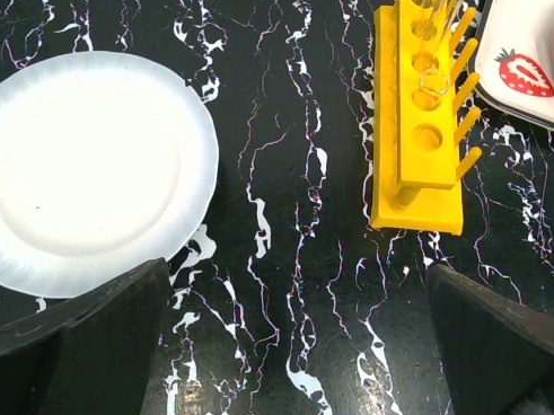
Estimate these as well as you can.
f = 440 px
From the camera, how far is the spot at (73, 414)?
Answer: 8.9cm.
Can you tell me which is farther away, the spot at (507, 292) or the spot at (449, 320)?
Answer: I'd go with the spot at (507, 292).
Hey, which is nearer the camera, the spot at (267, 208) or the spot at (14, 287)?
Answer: That's the spot at (14, 287).
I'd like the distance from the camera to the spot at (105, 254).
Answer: I'd say 33.7cm.
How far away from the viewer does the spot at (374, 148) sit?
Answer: Depth: 39.4cm.
